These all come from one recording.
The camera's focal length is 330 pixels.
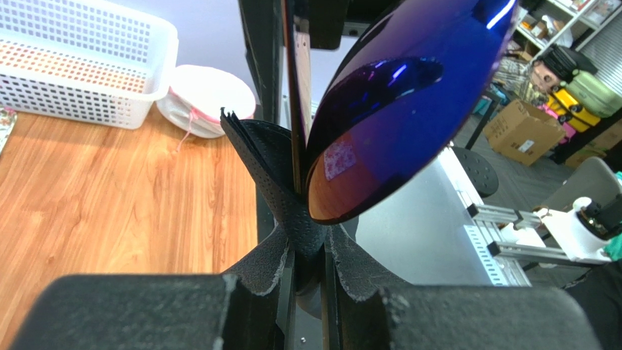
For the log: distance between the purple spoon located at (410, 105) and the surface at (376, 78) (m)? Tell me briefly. Just about 0.012 m.
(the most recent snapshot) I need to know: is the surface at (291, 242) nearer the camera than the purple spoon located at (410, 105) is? No.
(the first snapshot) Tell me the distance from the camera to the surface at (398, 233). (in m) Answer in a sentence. It's 0.669 m away.
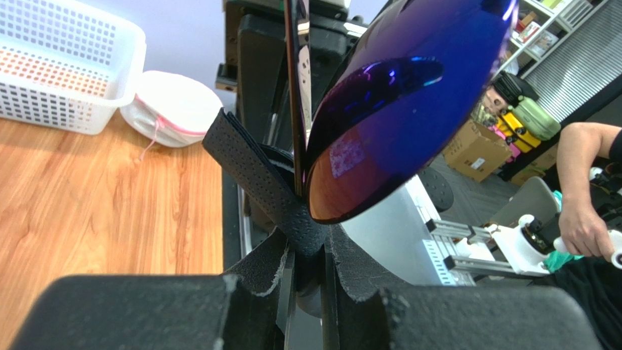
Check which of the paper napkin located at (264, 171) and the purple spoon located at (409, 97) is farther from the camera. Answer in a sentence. The farther one is the paper napkin.
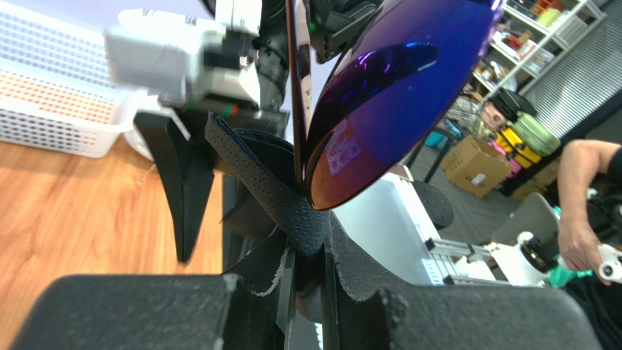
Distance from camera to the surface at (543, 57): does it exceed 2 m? Yes.
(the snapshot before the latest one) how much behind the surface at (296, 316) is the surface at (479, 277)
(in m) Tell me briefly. About 0.331 m further away.
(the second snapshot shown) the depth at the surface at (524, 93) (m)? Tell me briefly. Somewhere near 3.702 m.
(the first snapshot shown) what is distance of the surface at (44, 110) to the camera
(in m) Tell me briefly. Roughly 0.502 m from the viewpoint.
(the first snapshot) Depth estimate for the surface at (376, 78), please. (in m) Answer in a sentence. The surface at (376, 78) sits about 0.073 m away.
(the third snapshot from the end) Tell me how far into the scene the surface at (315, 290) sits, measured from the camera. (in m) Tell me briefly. Close to 0.118 m.
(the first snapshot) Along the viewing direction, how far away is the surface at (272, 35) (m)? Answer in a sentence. I'd estimate 0.155 m.
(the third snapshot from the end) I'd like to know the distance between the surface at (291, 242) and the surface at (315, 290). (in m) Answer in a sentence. The distance is about 0.026 m.
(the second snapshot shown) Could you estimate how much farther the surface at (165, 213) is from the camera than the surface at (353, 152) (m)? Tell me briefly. 0.440 m farther.
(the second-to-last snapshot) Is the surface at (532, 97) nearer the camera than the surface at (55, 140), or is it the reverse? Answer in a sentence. The surface at (55, 140) is closer.
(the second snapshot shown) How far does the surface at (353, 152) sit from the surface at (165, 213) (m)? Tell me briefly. About 0.506 m apart.
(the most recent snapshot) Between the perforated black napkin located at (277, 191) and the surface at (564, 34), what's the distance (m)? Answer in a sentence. They're about 4.958 m apart.
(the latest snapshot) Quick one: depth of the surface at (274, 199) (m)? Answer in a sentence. It's 0.104 m away.
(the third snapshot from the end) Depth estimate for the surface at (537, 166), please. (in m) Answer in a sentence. That's 3.420 m.
